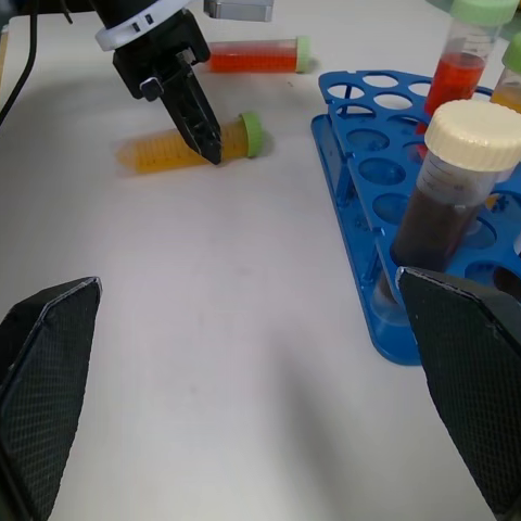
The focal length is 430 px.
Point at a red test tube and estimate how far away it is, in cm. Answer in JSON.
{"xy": [251, 55], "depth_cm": 43.5}
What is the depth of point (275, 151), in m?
0.35
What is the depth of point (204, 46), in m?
0.29
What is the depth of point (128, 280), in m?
0.27
